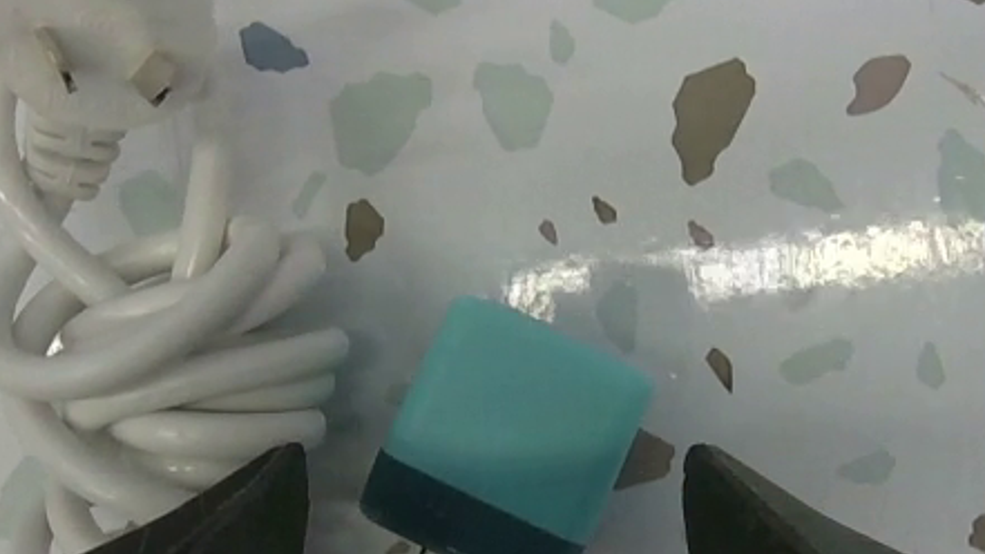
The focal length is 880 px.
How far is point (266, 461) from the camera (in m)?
0.137
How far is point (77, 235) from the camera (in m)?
0.191
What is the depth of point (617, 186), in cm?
17.6
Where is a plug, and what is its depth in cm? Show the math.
Pixel: (505, 438)
Endpoints: (391, 426), (597, 523)
Size in the image = √((597 − 391)² + (523 − 426)²) = 228 px
Physical size ≈ 4.0 cm
Distance = focal length × physical size ÷ size in the image = 880 × 4.0 ÷ 228 = 15.4 cm
